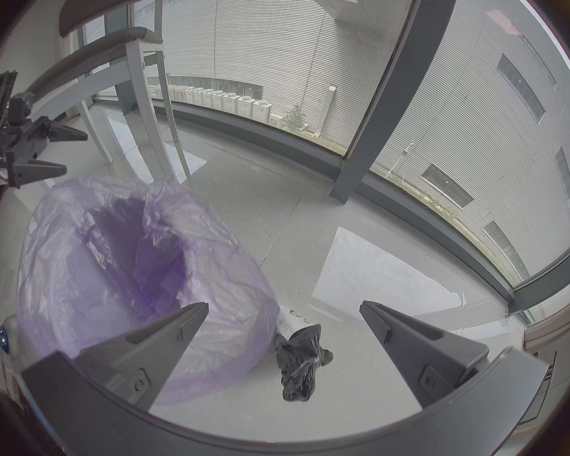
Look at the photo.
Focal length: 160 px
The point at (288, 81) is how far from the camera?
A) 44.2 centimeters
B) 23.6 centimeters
A)
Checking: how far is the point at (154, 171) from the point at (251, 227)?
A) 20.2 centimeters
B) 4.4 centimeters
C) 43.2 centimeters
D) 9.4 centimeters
C)
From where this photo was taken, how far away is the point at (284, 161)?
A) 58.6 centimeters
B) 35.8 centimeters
A)
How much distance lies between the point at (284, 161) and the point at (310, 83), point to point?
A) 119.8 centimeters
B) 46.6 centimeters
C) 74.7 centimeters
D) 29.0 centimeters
D)
